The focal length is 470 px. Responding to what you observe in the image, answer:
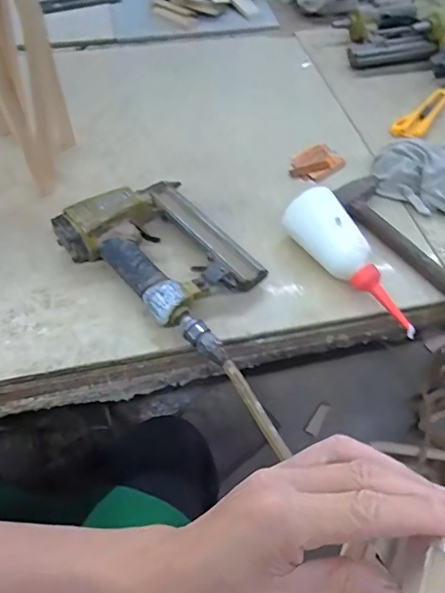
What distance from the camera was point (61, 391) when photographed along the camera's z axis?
0.47m

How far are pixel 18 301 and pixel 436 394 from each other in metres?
0.99

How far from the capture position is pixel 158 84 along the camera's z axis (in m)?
0.73

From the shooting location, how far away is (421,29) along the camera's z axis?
0.74m

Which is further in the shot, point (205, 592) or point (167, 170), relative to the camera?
point (167, 170)

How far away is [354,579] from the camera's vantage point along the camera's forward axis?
8.25 inches

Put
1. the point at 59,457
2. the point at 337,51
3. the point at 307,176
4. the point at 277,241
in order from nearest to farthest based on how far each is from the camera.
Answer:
the point at 277,241 < the point at 307,176 < the point at 337,51 < the point at 59,457

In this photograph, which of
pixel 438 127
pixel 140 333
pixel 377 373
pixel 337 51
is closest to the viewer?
pixel 140 333

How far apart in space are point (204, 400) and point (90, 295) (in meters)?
0.68

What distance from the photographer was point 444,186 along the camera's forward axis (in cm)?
56.0

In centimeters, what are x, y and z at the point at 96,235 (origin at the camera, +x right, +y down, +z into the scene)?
(-13.2, -6.3, 48.8)

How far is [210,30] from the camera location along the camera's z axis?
809mm

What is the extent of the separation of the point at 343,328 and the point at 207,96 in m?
0.49

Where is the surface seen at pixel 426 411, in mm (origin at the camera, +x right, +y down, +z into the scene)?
(497, 280, 1139)

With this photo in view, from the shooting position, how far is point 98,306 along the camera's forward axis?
0.49 meters

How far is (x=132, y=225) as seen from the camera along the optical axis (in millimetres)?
515

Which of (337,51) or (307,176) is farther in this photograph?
(337,51)

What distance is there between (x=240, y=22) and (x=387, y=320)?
0.62 meters

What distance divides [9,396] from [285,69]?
73.5 cm

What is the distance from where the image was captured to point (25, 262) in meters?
0.52

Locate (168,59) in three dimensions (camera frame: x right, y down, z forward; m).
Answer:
(-0.087, -0.383, 0.754)

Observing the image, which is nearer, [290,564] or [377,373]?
[290,564]

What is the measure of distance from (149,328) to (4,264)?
0.19 meters
